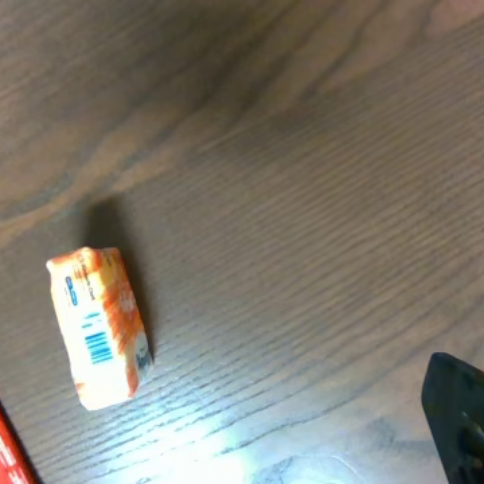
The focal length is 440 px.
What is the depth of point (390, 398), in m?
0.243
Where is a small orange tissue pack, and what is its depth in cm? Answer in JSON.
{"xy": [100, 323], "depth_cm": 20.4}
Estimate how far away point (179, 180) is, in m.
0.255
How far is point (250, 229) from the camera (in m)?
0.251
